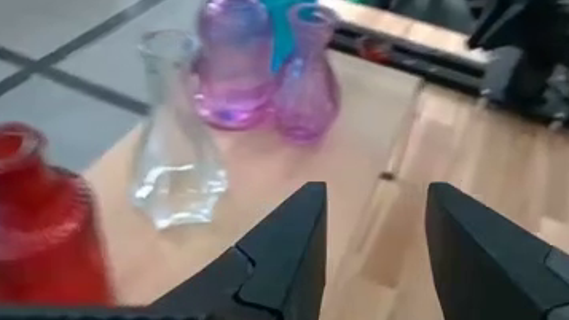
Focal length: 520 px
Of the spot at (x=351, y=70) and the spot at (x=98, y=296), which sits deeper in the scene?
spot at (x=351, y=70)
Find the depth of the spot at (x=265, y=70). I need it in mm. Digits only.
415
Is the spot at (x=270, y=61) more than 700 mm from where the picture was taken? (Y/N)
N
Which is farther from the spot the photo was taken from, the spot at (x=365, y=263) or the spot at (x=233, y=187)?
spot at (x=365, y=263)
